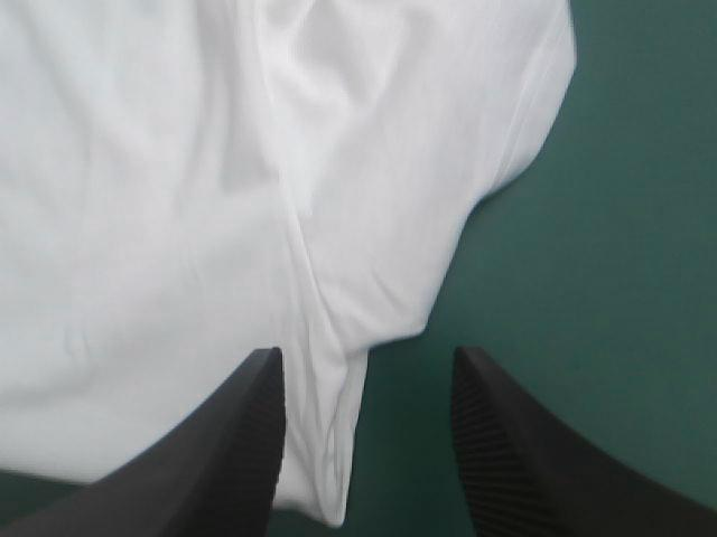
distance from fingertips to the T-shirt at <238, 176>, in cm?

The gap is 14.1 cm.

